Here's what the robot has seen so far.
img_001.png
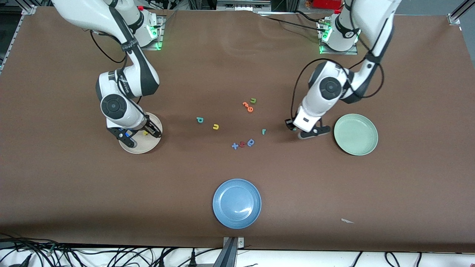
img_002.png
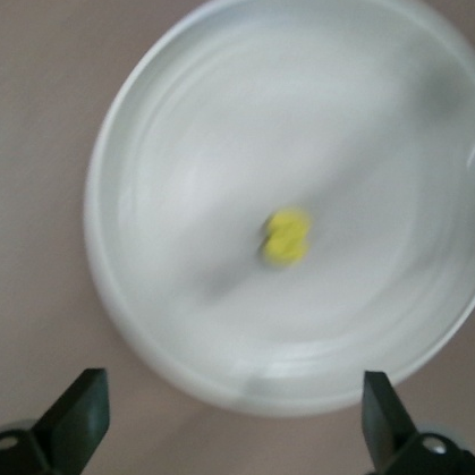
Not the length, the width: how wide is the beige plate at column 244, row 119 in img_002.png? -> About 7.8 inches across.
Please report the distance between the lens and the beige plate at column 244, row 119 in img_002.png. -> Roughly 8.0 inches.
